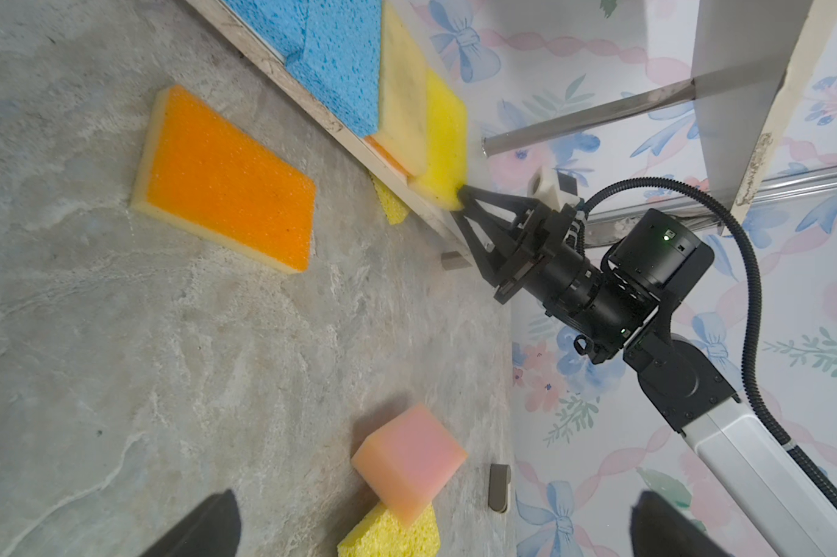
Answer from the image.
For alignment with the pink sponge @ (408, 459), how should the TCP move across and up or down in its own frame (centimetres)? To center the pink sponge @ (408, 459) on the tool axis, the gripper moves 1.9 cm to the left and 20.0 cm down.
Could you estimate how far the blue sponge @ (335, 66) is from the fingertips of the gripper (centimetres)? Distance is 25.6 cm.
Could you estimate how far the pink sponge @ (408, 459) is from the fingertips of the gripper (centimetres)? Distance is 27.7 cm.
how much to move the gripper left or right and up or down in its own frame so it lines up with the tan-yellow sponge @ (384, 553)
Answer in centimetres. The gripper should go 3.7 cm to the left and 23.9 cm down.
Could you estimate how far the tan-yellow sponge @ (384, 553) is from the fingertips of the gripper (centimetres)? Distance is 27.9 cm.
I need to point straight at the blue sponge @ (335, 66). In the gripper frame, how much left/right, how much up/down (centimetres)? The in-plane displacement from the gripper axis to the blue sponge @ (335, 66) amounts to 6.0 cm to the left and 8.5 cm up.
